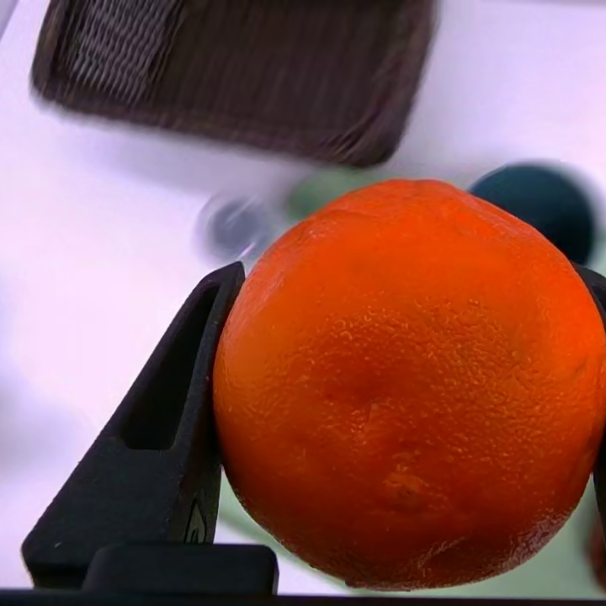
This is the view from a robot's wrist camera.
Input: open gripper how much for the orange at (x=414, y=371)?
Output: About 6.2 centimetres.
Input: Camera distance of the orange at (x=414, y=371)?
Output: About 7.5 centimetres.
